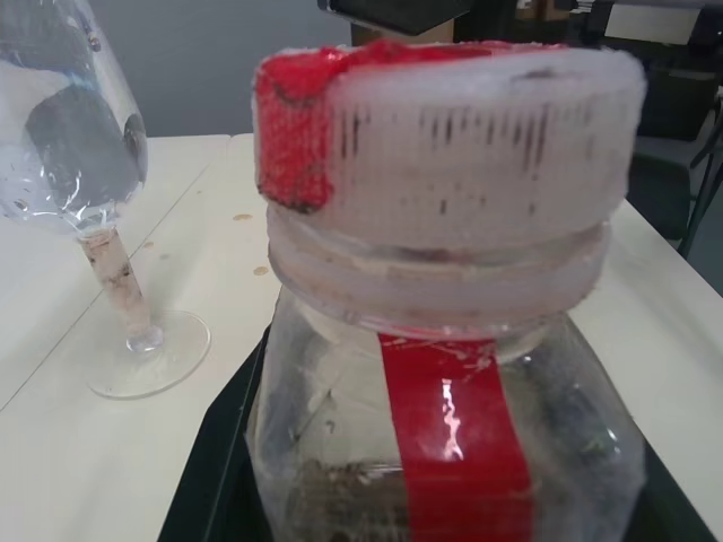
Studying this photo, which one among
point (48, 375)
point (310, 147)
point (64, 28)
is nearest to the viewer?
point (310, 147)

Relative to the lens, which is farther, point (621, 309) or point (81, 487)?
point (621, 309)

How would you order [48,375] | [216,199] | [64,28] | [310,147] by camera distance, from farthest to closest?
[216,199] → [48,375] → [64,28] → [310,147]

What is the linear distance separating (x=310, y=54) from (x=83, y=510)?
0.21 metres

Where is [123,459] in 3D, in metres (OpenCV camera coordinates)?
(-0.110, 0.086, 0.204)

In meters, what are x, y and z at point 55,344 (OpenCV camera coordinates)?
(-0.185, 0.044, 0.267)

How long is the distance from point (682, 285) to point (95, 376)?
0.36 metres

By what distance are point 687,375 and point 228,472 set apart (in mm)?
250

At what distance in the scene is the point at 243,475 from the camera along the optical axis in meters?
0.06

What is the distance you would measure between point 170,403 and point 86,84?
5.97 inches

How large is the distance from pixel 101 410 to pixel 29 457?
0.111 ft

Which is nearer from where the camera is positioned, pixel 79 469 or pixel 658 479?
pixel 658 479

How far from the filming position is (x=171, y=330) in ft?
0.89

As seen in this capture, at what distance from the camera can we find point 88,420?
0.22 m

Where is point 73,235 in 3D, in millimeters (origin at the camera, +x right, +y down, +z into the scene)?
(-123, -16, 189)

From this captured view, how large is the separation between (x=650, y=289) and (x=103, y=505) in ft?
1.06

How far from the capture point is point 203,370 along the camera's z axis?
0.801ft

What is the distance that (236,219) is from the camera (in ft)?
1.27

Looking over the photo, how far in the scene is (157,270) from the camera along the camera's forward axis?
328 mm

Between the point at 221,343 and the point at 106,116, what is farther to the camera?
the point at 221,343

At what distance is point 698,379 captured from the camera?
224 millimetres

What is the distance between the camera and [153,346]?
0.853 ft

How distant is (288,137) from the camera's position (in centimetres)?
6.3
